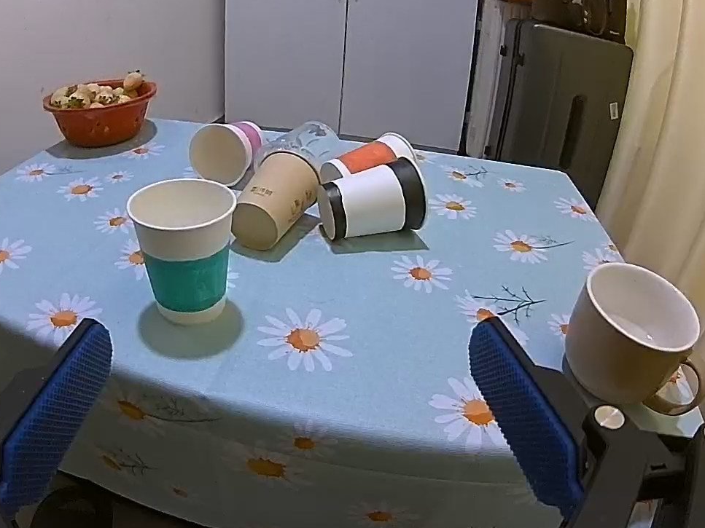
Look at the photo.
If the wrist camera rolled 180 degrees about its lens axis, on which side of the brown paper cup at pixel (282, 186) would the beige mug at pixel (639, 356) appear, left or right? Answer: left
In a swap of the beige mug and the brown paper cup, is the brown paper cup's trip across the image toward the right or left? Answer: right
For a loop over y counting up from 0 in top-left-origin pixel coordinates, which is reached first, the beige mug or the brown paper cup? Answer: the brown paper cup
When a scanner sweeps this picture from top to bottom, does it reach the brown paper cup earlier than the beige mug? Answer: yes
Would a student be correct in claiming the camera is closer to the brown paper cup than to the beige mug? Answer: no
